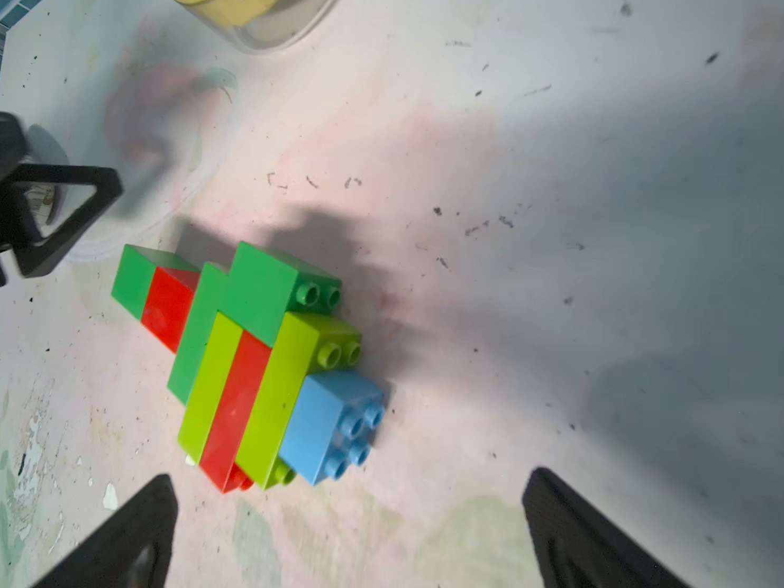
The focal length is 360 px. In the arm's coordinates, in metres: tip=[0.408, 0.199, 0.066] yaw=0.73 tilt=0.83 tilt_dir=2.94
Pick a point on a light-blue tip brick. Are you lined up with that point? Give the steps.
Light-blue tip brick: at (333, 425)
Where the gripper would land if it went straight down: (420, 441)
Offset right in the picture ≈ -0.017 m
Offset up in the picture ≈ 0.009 m
Picture right, in the arm's axes = (cos(yaw), sin(yaw)) = (cos(0.73), sin(0.73)) = (0.745, 0.667)
Picture up, in the arm's axes = (-sin(yaw), cos(yaw)) = (-0.667, 0.745)
Move = offset right × picture right + offset up × picture up = -0.017 × (0.745, 0.667) + 0.009 × (-0.667, 0.745) = (-0.019, -0.005) m
Goal = tip + move = (0.408, 0.199) + (-0.019, -0.005) = (0.389, 0.194) m
Length of the move = √((-0.019)² + (-0.005)²) = 0.01965 m
Lined up (within 0.02 m)? 0.01965 < 0.02, so yes
